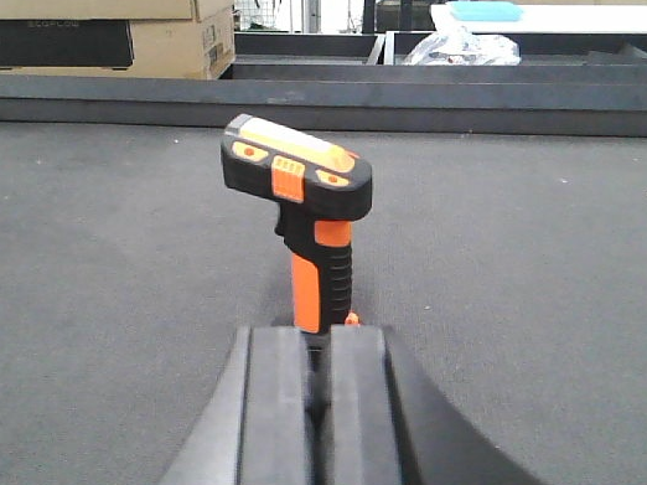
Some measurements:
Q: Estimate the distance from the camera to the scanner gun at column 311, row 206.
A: 0.394 meters
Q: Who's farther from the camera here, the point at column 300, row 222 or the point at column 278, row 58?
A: The point at column 278, row 58
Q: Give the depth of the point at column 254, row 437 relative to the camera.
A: 0.087 meters
